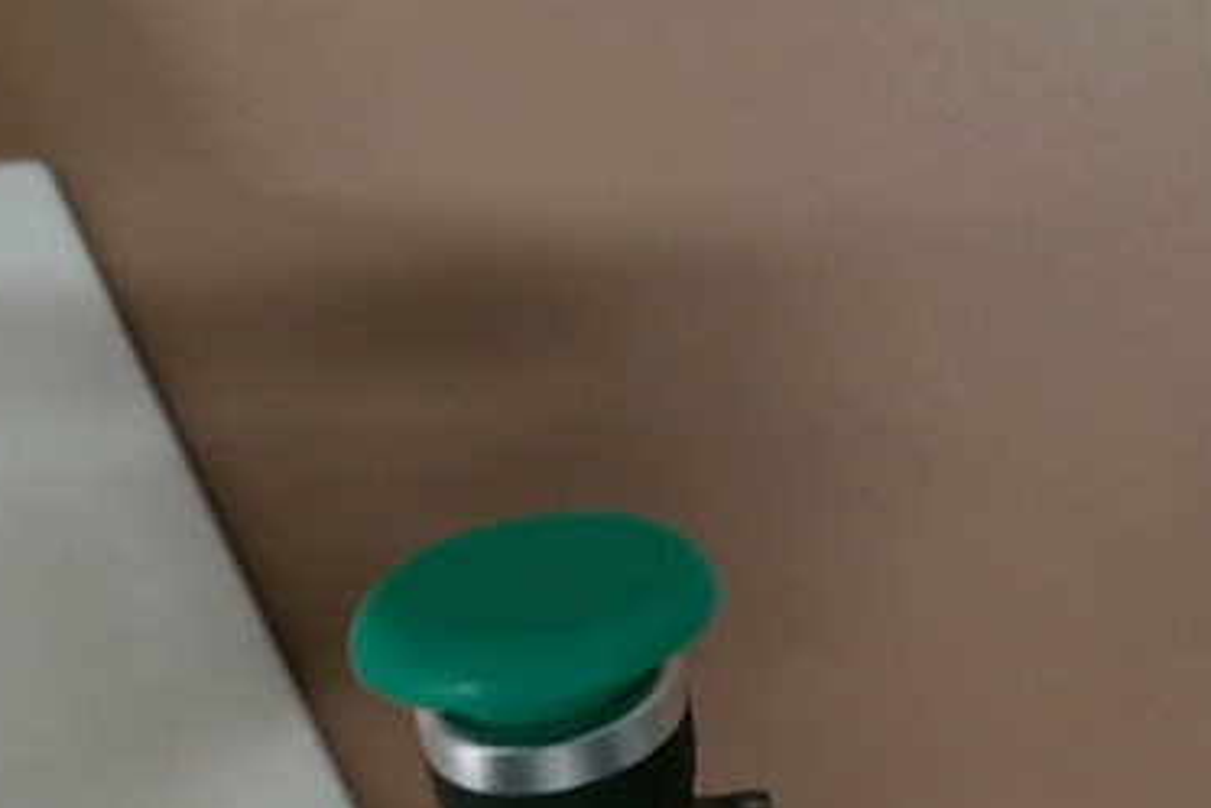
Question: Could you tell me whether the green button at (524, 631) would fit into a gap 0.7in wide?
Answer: no

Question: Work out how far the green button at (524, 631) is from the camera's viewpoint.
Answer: 12.2cm

